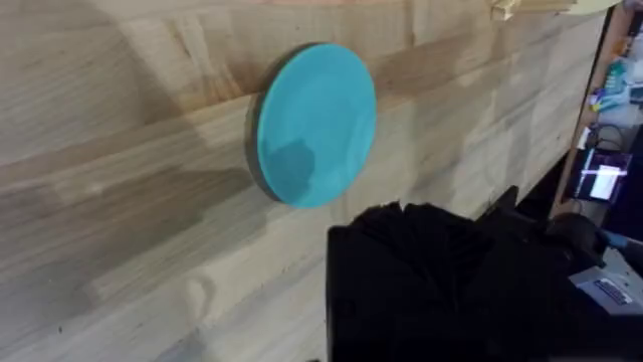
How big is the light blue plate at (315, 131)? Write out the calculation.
True span ≈ 11.3 cm
Edges: (289, 203), (344, 47)
Span in the image = √((344 − 289)² + (203 − 47)²) = 165 px
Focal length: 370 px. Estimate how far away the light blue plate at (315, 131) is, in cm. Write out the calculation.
Distance from the camera = focal length × true span ÷ span in the image = 370 × 11.3 ÷ 165 = 25.3 cm
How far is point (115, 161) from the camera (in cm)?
17.4
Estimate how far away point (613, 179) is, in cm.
198.0
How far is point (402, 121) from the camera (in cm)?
34.1
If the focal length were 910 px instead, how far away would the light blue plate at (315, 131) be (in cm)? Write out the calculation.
Distance from the camera = focal length × true span ÷ span in the image = 910 × 11.3 ÷ 165 = 62.3 cm
